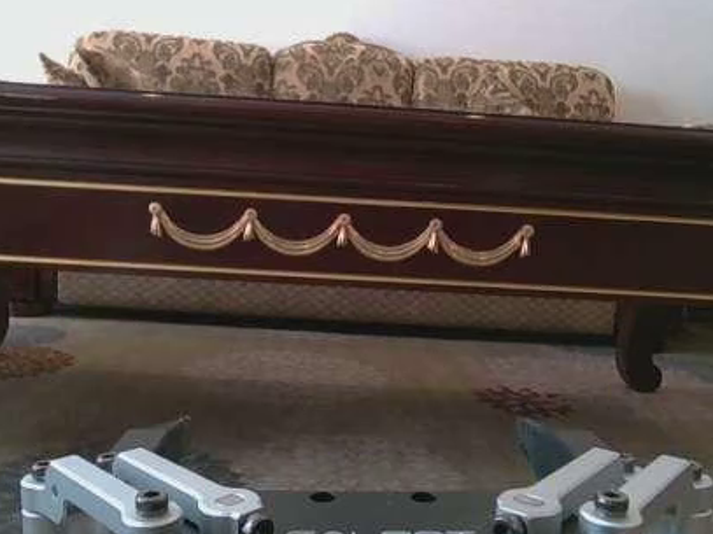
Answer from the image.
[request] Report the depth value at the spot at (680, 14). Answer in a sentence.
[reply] In camera coordinates, the spot at (680, 14) has a depth of 288.2 centimetres.
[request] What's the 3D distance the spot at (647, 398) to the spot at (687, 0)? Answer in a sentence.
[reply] Taking depth into account, the spot at (647, 398) and the spot at (687, 0) are 205.0 centimetres apart.
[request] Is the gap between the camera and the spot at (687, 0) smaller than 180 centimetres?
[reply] nope
